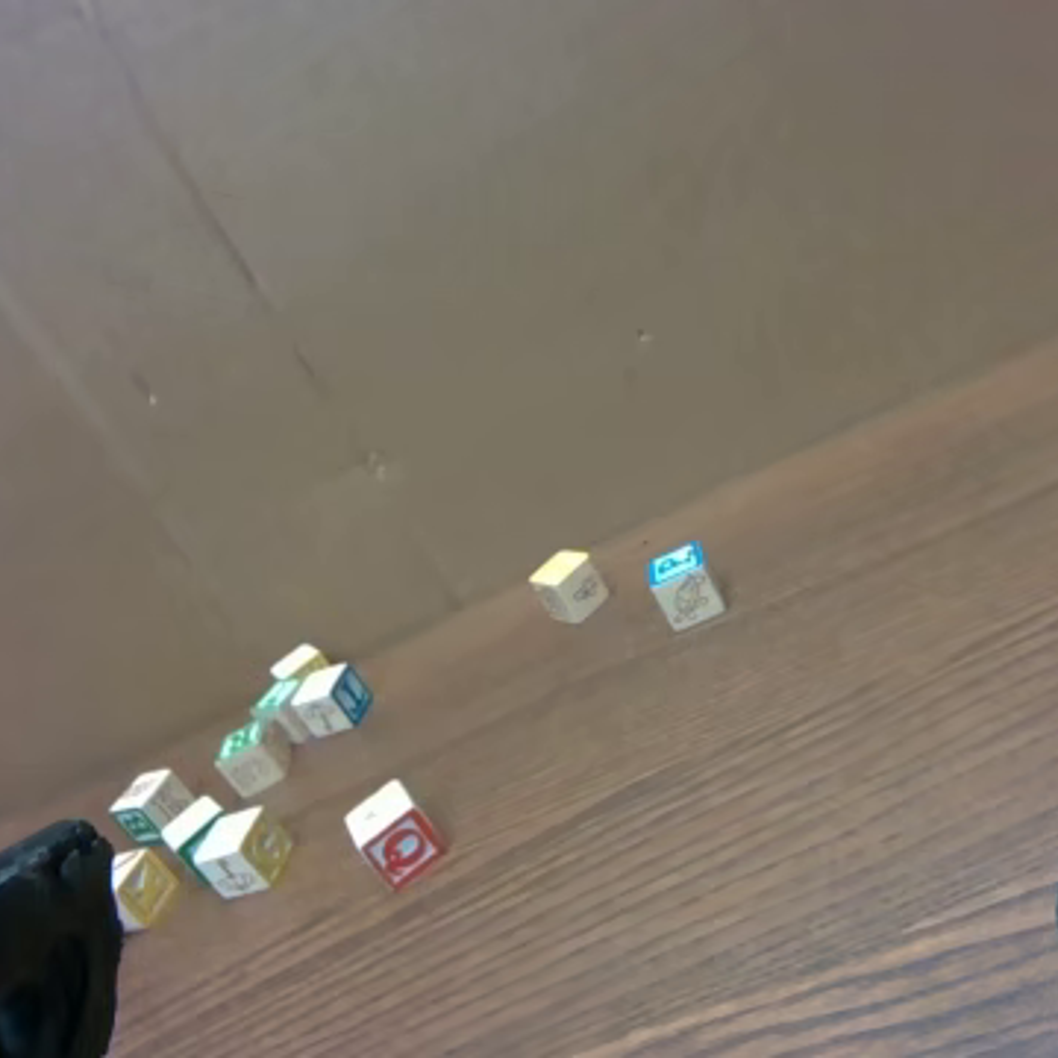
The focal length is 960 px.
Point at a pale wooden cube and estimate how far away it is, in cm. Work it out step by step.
Position in the image: (245, 850)
Endpoints: (214, 822), (274, 883)
Span in pixels = sqrt((274 - 214)**2 + (883 - 822)**2) = 86 px
Physical span ~ 4.3 cm
Depth = focal length * physical span / span in pixels = 960 * 4.3 / 86 = 48.0 cm
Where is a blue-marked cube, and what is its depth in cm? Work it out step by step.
Position in the image: (330, 706)
Endpoints: (300, 721), (363, 679)
Span in pixels = sqrt((363 - 300)**2 + (721 - 679)**2) = 76 px
Physical span ~ 4.5 cm
Depth = focal length * physical span / span in pixels = 960 * 4.5 / 76 = 56.8 cm
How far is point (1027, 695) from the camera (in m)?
0.349
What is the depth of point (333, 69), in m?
0.528
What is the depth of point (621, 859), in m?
0.376
